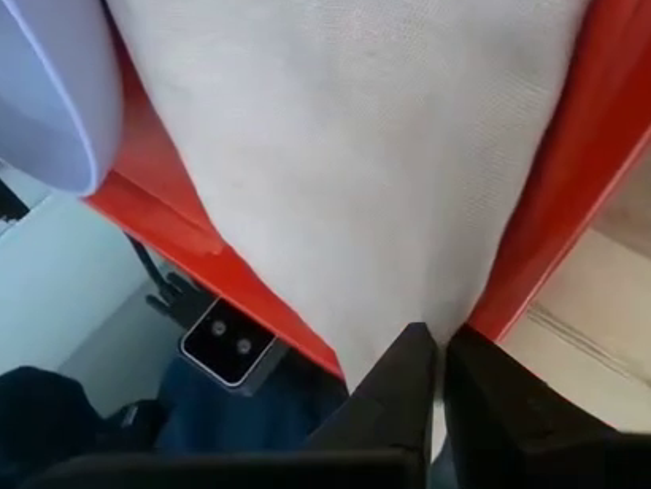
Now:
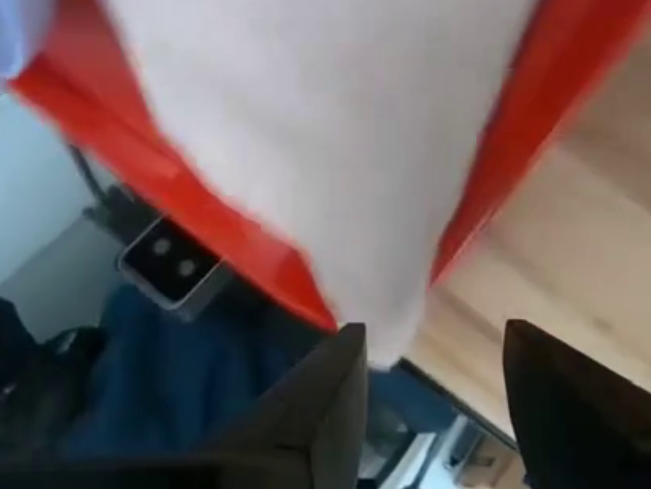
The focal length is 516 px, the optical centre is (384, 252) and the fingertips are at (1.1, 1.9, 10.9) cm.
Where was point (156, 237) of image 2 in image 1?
[212, 319]
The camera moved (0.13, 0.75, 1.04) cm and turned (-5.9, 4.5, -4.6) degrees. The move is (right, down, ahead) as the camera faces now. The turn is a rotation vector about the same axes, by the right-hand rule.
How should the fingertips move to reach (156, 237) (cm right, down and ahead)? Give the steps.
Match in image 1: (212, 319)
Lens distortion: small
Without the rotation = (212, 319) rotated by (5.9, -4.5, 4.6) degrees = (164, 251)
Shift in y = 251 − 237 = 14 px
Pixels from centre = 251 − 252 = -1 px
Depth = (focal length × move down − pixels from centre × move ahead) ÷ shift = (516 × 0.75 − (-1) × 1.04) ÷ 14 = (387 − (-1.04)) ÷ 14 = 388.04 ÷ 14 = 27.7 cm
Right of the camera = (x − centre x) × depth ÷ focal length = (156 − 384) × 27.7 ÷ 516 = -12.2 cm
Down from the camera = (y − centre y) × depth ÷ focal length = (237 − 252) × 27.7 ÷ 516 = -0.8 cm
From the fingertips = (right, down, depth) − fingertips = (-12.2, -0.8, 27.7) − (1.1, 1.9, 10.9) = (-13.3, -2.7, 16.8) cm
Would closing now pinch that exact spot? no
